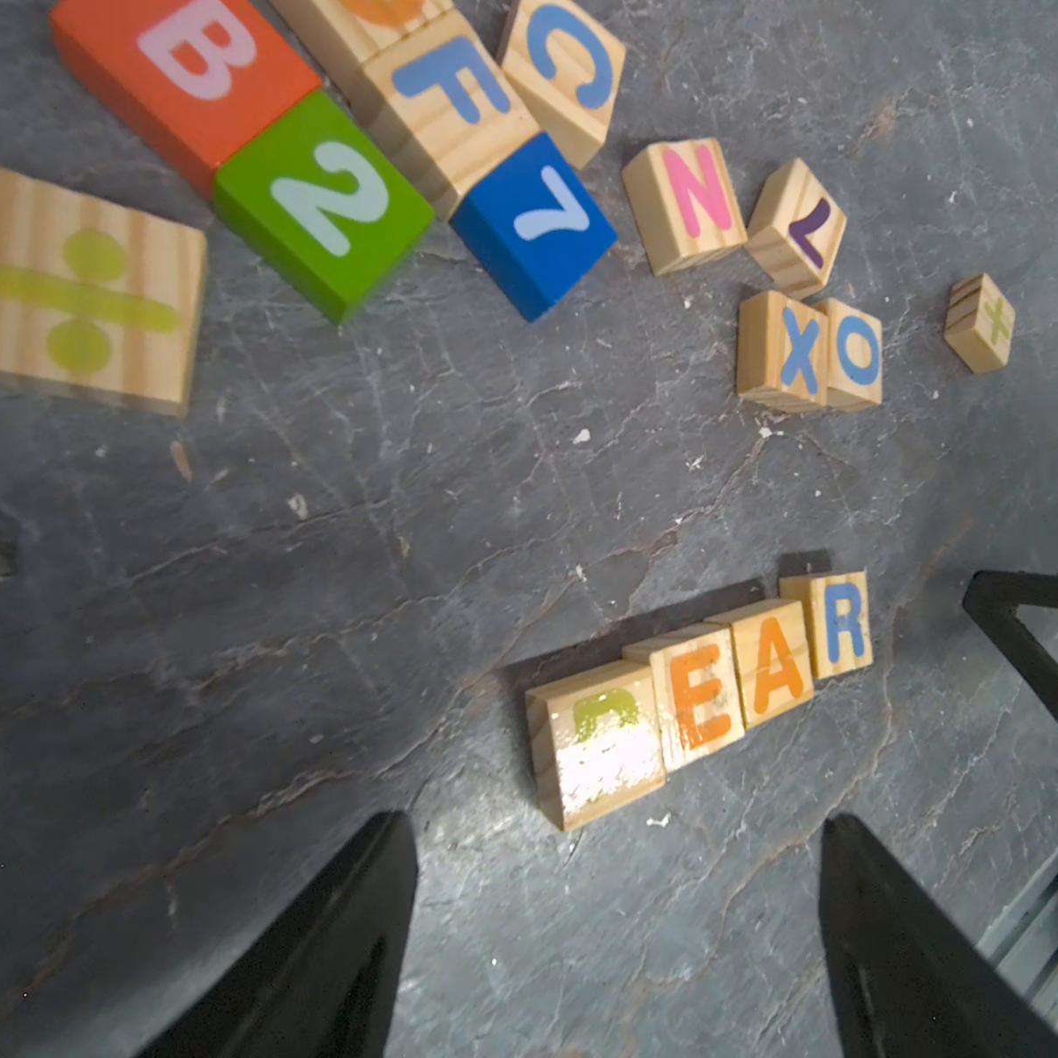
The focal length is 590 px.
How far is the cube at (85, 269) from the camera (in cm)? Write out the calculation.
Physical span ≈ 3.1 cm
Edges: (60, 394), (100, 199)
Span in pixels = √((100 - 60)² + (394 - 199)²) = 199 px
Distance = focal length × physical span / span in pixels = 590 × 3.1 / 199 = 9.2 cm
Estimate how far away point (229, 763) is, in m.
0.12
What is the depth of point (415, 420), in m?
0.14
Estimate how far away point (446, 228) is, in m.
0.15
